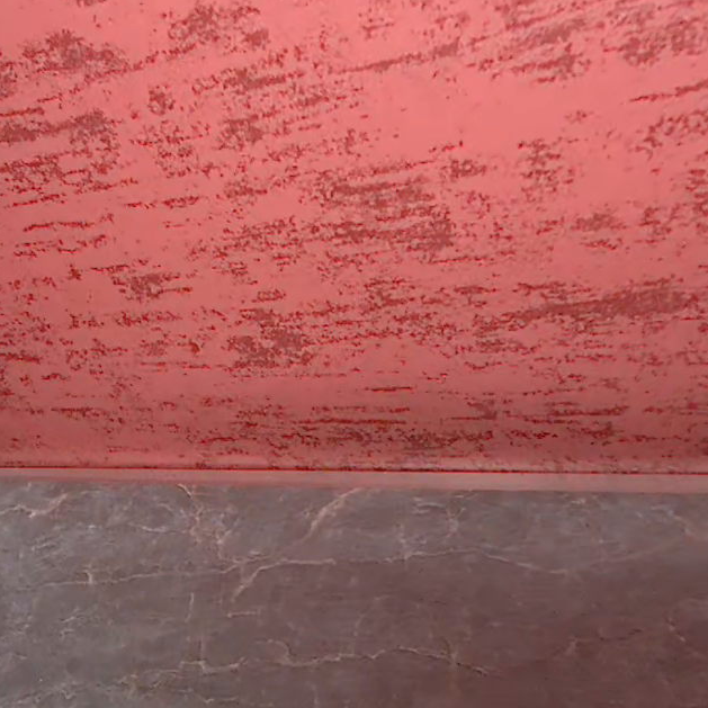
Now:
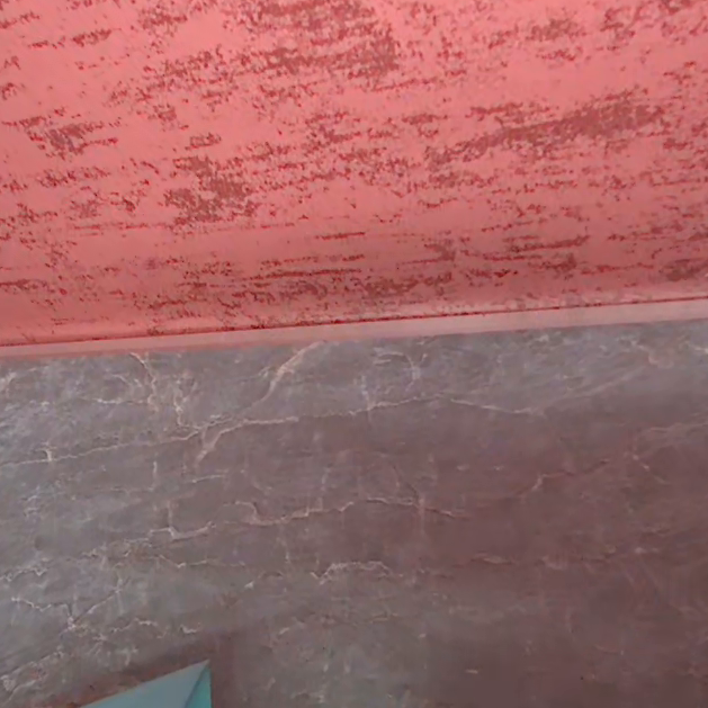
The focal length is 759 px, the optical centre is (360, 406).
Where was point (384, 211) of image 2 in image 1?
[431, 369]
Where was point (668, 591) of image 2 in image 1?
out of view
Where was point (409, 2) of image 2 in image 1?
[466, 191]
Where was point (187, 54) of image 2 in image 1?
[263, 221]
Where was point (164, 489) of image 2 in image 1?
[199, 621]
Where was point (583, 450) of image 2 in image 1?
[618, 616]
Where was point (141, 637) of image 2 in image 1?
out of view
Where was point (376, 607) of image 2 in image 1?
out of view
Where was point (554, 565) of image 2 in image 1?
out of view
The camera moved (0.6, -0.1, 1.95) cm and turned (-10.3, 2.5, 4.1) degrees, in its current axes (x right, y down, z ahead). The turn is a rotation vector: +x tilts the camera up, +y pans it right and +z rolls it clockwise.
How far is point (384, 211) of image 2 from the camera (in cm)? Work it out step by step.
Same point in image 1: (431, 369)
Lens distortion: small, but non-square pixels can throw off triangulation
Depth by eye ≈ 48.1 cm
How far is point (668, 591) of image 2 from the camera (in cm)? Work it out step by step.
Same point in image 1: out of view, so can't triangulate
Depth by eye ≈ 37.8 cm
